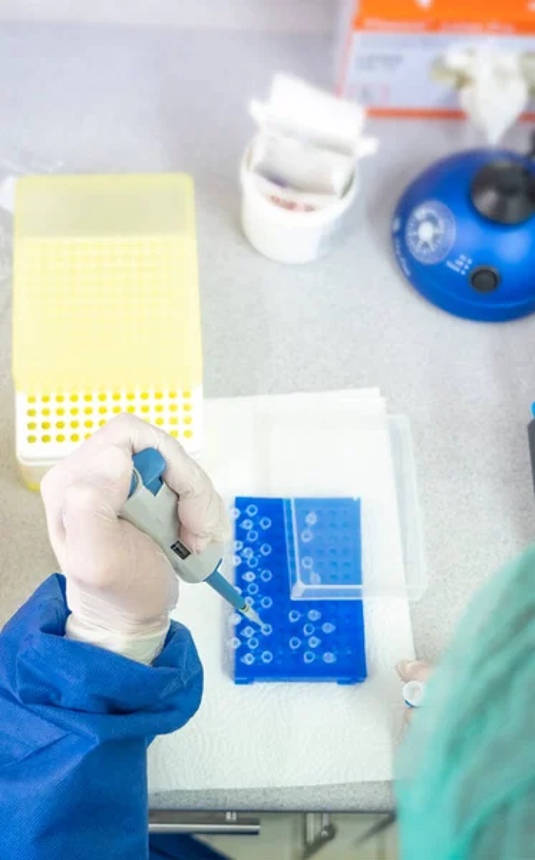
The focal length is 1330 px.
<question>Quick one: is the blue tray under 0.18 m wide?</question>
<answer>yes</answer>
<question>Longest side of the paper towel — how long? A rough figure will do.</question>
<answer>The physical length of the paper towel comes to roughly 0.25 m.</answer>
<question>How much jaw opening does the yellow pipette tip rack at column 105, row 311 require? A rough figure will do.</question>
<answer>The width across the yellow pipette tip rack at column 105, row 311 works out to 0.12 m.</answer>
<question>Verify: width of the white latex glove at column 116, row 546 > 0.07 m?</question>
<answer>yes</answer>
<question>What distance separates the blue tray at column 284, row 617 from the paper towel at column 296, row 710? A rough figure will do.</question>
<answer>The straight-line distance between the blue tray at column 284, row 617 and the paper towel at column 296, row 710 is 0.06 m.</answer>
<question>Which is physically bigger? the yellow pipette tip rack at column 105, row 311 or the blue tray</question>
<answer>Of the yellow pipette tip rack at column 105, row 311 and the blue tray, the one you would call bigger is the yellow pipette tip rack.</answer>
